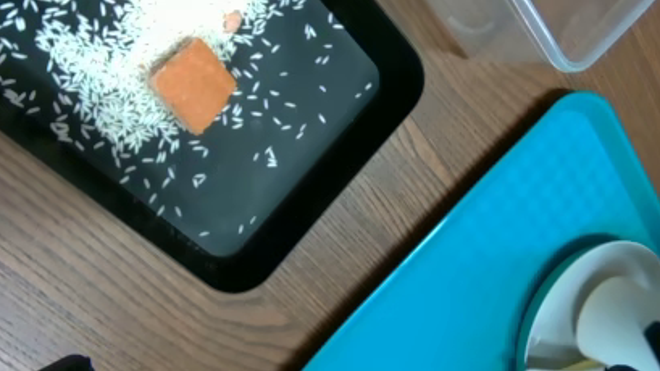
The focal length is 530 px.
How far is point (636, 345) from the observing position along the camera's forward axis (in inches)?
15.43

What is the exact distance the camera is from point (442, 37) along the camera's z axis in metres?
0.37

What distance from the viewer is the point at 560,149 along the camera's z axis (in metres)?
0.42

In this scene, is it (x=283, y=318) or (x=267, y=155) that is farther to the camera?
(x=283, y=318)

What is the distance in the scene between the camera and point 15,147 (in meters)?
0.28

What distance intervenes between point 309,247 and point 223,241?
2.32 inches

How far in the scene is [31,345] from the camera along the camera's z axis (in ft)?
0.99

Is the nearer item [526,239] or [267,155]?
[267,155]

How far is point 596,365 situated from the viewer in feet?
1.48

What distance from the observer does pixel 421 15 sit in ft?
1.19

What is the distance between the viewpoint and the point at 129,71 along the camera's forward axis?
297mm

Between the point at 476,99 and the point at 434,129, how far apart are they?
0.04m

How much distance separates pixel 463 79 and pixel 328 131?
114 millimetres

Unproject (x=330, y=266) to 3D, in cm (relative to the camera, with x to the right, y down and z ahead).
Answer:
(0.0, 5.7, 36.7)

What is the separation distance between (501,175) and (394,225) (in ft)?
0.32

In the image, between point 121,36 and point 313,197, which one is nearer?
point 121,36

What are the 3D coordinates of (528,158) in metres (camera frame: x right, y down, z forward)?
(0.159, -0.021, 0.414)

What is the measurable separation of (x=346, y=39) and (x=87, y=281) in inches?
8.52

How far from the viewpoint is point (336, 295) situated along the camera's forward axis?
0.37 m

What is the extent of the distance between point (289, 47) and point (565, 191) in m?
0.26

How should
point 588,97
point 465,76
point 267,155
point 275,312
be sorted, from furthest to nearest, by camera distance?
point 588,97 > point 465,76 > point 275,312 > point 267,155

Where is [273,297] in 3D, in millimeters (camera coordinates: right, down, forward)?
(-38, 76, 355)

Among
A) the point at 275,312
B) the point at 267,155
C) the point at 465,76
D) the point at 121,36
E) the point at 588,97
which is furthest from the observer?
the point at 588,97
